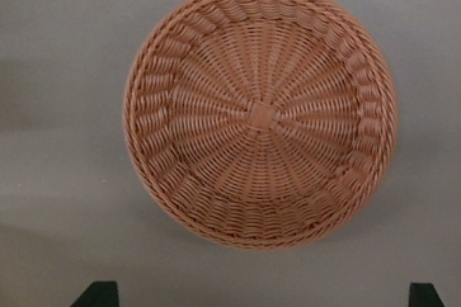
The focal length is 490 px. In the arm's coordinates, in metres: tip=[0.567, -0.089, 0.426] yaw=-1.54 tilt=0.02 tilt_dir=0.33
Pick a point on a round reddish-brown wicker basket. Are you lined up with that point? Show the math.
Round reddish-brown wicker basket: at (259, 109)
Going straight down, the gripper lands at: (294, 125)
Gap right in the picture ≈ -0.038 m
Gap up in the picture ≈ 0.019 m
Picture right, in the arm's axes = (cos(yaw), sin(yaw)) = (cos(-1.54), sin(-1.54)) = (0.031, -1.000)
Picture up, in the arm's axes = (-sin(yaw), cos(yaw)) = (1.000, 0.031)
Move = gap right · picture right + gap up · picture up = -0.038 · (0.031, -1.000) + 0.019 · (1.000, 0.031) = (0.018, 0.039) m
New position = tip + move = (0.567, -0.089) + (0.018, 0.039) = (0.585, -0.050) m
Distance to move = √(0.018² + 0.039²) = 0.043 m
Lined up (within 0.02 m)? 0.043 ≥ 0.02, so no
